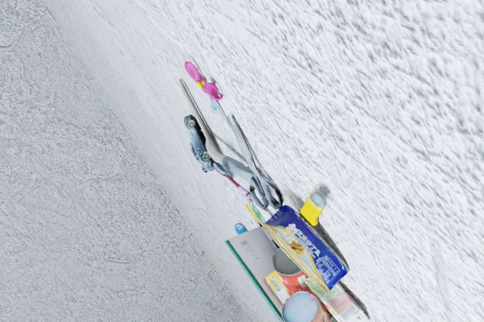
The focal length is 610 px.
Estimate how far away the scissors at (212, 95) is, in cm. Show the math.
Opposite edges: (186, 61), (229, 126)
Physical span across the view ≈ 12.8 cm
Apparent span = √((229 - 186)² + (126 - 61)²) = 78 px
Distance from the camera = focal length × physical span / apparent span = 610 × 12.8 / 78 = 100.1 cm
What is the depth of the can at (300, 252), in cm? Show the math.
Opposite edges: (273, 214), (339, 280)
Physical span across the view ≈ 14.5 cm
Apparent span = √((339 - 273)² + (280 - 214)²) = 93 px
Distance from the camera = focal length × physical span / apparent span = 610 × 14.5 / 93 = 95.1 cm
